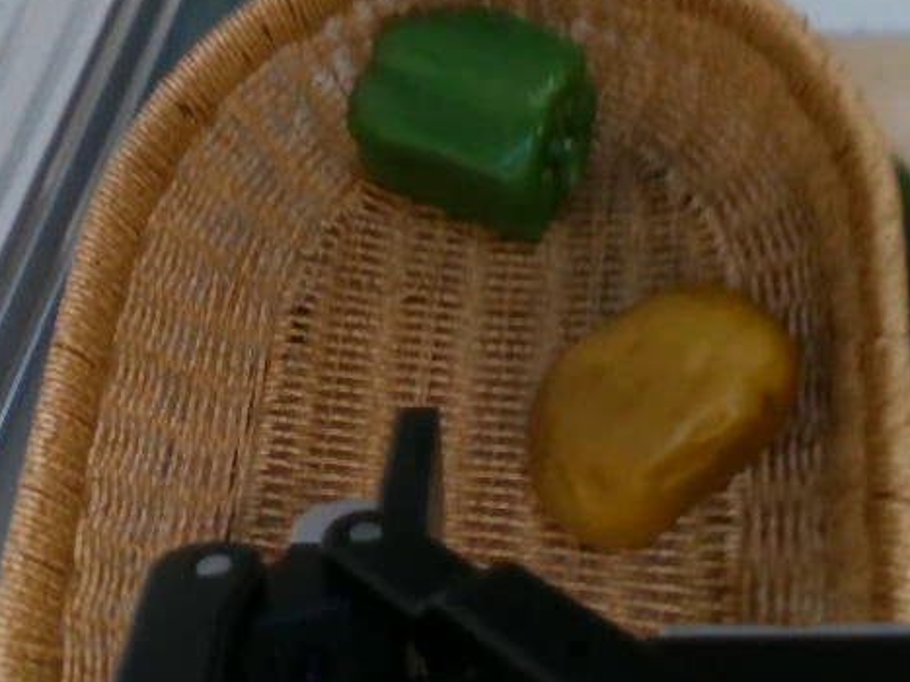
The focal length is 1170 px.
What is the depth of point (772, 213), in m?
0.403
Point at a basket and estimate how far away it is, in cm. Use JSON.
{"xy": [164, 351], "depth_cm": 41.9}
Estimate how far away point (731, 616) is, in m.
0.367
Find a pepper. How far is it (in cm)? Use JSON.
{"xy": [472, 115], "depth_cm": 38.7}
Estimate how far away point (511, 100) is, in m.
0.385
